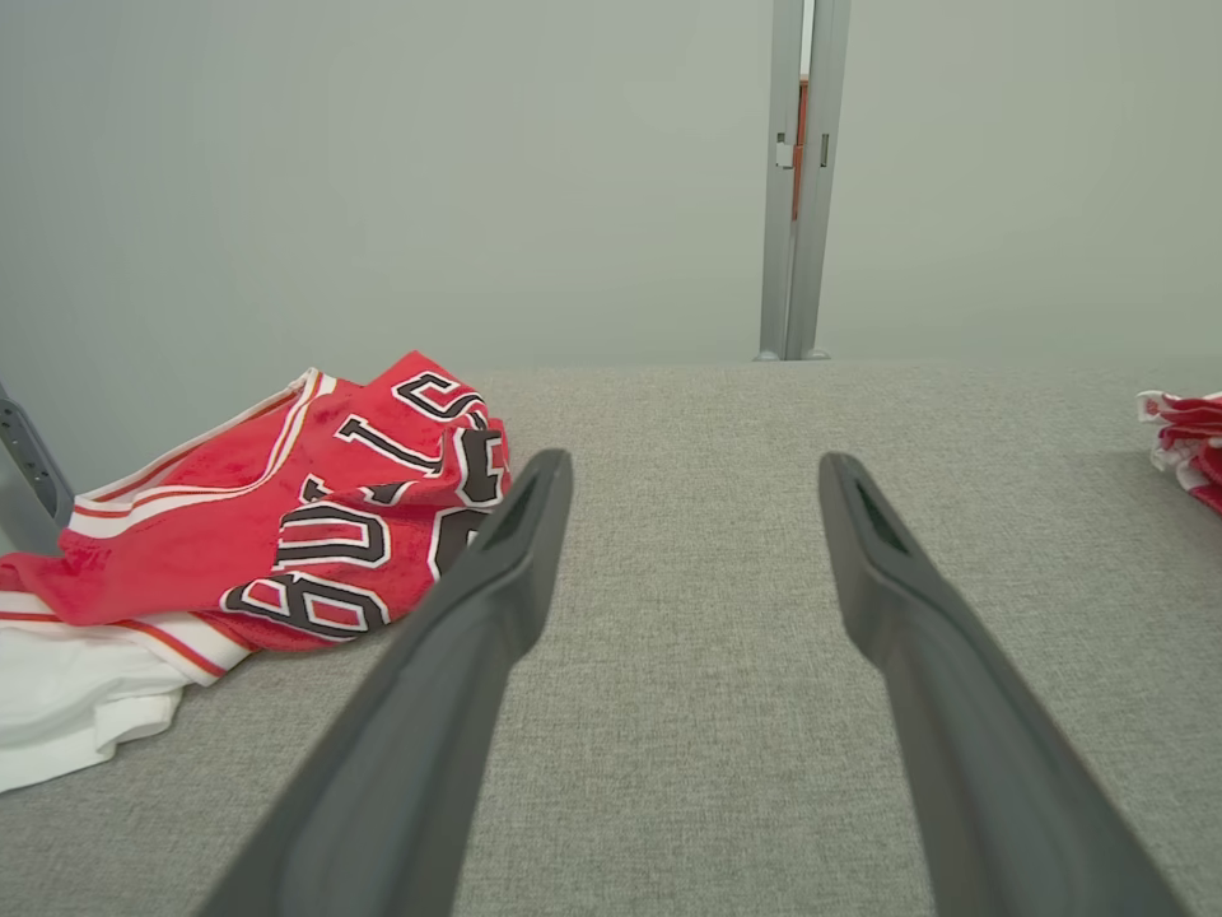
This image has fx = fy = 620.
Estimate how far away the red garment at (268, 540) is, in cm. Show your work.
True size ≈ 18.0 cm
Opposite edges: (101, 633), (492, 417)
Size in pixels = √((492 - 101)² + (633 - 417)²) = 447 px
Distance from the camera = focal length × true size / size in pixels = 620 × 18.0 / 447 = 25.0 cm
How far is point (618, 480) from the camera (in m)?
0.330
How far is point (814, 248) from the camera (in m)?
0.751
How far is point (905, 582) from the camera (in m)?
0.077
